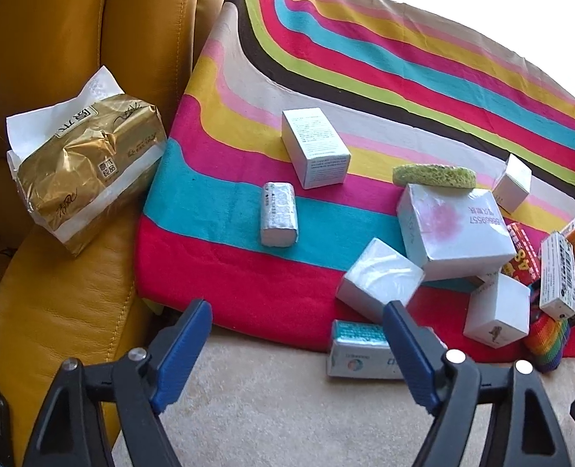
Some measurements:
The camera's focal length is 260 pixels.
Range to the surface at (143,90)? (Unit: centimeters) 23.0 centimeters
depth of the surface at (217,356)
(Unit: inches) 6.3 inches
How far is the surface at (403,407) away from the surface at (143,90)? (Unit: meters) 0.363 meters
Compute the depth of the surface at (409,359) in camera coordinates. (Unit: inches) 3.0 inches
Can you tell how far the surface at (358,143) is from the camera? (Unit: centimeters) 27.9 centimeters
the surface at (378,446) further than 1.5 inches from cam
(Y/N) Y
